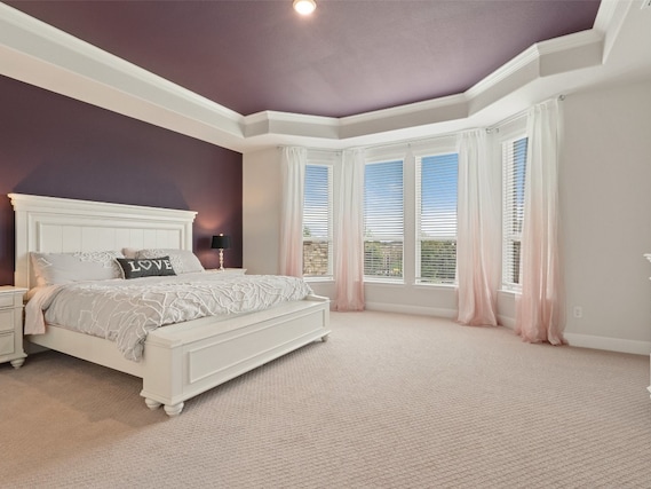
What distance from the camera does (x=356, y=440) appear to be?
1.88 meters

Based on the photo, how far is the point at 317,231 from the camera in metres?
5.71

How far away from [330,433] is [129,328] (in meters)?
1.43

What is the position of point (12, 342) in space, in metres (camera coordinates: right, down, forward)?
(-2.67, 0.84, 2.96)

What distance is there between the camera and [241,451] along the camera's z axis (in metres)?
1.79

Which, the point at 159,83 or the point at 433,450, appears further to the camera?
the point at 159,83

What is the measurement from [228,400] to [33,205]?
276cm

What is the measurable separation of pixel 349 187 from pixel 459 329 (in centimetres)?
264

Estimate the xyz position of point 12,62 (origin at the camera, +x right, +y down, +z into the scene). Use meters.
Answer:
(-2.69, -1.56, 2.99)

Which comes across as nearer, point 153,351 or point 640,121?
point 153,351

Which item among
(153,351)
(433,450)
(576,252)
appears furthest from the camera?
(576,252)

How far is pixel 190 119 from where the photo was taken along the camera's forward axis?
428cm

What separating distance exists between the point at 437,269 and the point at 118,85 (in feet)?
14.9

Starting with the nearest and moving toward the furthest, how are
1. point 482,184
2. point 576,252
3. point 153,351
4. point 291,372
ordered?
point 153,351 → point 291,372 → point 576,252 → point 482,184

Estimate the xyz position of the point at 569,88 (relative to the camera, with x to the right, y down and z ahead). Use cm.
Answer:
(246, -157, 344)

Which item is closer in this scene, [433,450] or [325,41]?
[433,450]

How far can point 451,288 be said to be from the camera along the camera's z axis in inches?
194

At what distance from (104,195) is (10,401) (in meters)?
2.38

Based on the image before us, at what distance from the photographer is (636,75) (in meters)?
3.12

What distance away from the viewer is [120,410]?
224cm

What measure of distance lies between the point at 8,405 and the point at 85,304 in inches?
29.6

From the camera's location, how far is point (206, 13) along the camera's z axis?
8.96 feet

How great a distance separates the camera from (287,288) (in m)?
3.50
